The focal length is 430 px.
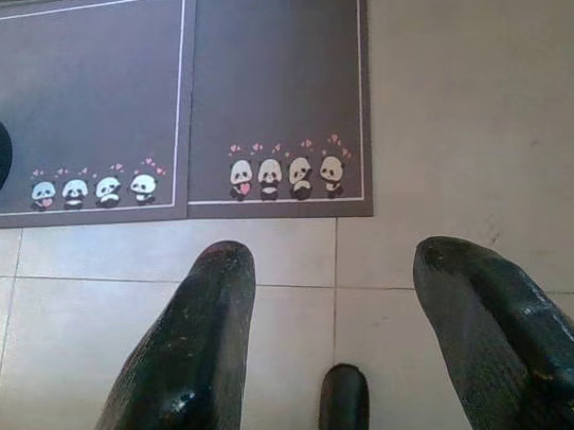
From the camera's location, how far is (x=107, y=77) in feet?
2.613

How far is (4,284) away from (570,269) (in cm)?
92.2

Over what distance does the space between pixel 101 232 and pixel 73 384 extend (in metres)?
0.255

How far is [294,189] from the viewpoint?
69.4 centimetres

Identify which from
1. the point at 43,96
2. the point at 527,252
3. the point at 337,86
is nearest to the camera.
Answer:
the point at 527,252

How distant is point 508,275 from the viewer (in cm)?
7.3

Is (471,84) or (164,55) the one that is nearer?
(471,84)

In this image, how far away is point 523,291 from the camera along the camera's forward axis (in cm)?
6.8

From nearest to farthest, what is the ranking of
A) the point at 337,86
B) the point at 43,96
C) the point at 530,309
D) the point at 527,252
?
the point at 530,309 → the point at 527,252 → the point at 337,86 → the point at 43,96

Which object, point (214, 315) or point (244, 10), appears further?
point (244, 10)

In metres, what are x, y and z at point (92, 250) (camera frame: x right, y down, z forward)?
(-0.335, 0.061, 0.739)

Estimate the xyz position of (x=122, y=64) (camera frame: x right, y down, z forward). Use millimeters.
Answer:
(-303, -278, 797)

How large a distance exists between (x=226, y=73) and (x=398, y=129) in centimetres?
31.3

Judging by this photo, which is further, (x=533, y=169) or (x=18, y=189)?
(x=18, y=189)

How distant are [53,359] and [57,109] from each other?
450 millimetres

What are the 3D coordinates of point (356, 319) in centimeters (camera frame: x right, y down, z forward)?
(10.5, 15.8, 64.4)

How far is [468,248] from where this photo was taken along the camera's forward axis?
88mm

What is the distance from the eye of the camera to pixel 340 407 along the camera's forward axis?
59.8cm

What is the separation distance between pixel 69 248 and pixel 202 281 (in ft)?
2.520

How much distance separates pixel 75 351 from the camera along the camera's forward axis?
0.709 metres

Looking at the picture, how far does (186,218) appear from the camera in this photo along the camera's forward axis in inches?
28.23

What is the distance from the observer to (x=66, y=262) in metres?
0.744

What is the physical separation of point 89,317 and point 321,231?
1.361ft
